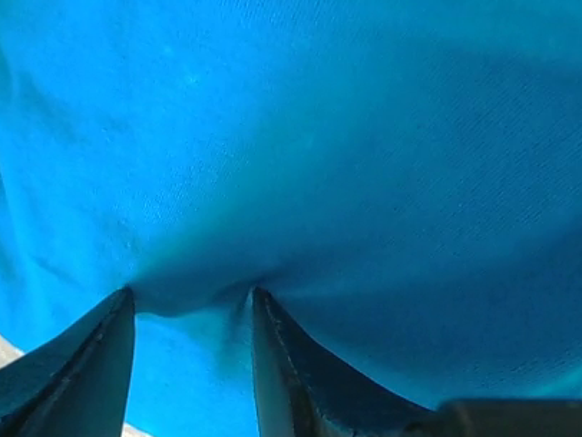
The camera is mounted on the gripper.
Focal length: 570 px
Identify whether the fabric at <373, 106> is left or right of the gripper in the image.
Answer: right
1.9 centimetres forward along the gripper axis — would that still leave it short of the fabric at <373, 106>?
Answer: nope
